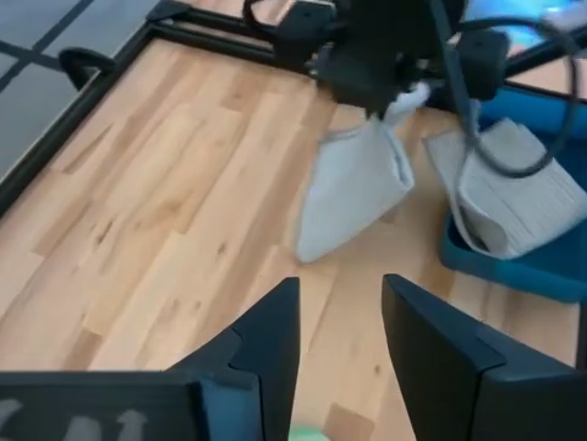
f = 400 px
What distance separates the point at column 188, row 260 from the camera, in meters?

0.497

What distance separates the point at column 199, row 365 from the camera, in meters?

0.061

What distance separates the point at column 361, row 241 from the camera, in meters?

0.499

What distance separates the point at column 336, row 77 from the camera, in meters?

0.277

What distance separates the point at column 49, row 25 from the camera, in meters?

2.126

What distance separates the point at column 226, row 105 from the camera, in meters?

0.621

